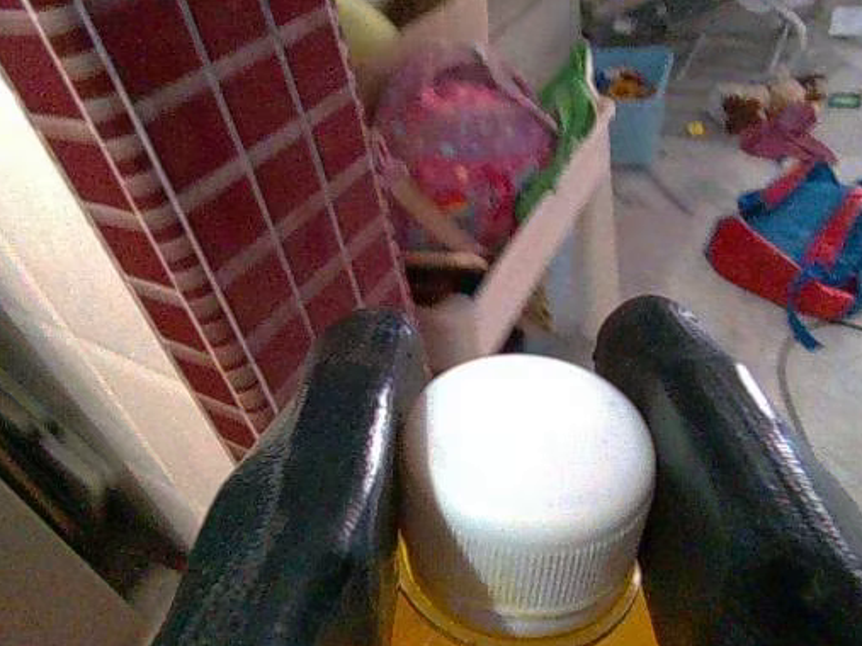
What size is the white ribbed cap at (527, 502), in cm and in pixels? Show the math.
Physical span ≈ 3.0 cm
Endpoints: (527, 356), (527, 636)
Span in the image = 636 − 356 = 280 px
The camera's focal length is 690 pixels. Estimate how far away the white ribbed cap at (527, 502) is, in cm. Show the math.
Distance = focal length × physical span / span in the image = 690 × 3.0 / 280 = 7.4 cm
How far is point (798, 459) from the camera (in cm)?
6.3
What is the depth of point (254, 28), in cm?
36.8
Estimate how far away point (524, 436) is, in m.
0.07
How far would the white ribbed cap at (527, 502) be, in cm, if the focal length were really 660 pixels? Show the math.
Distance = focal length × physical span / span in the image = 660 × 3.0 / 280 = 7.1 cm
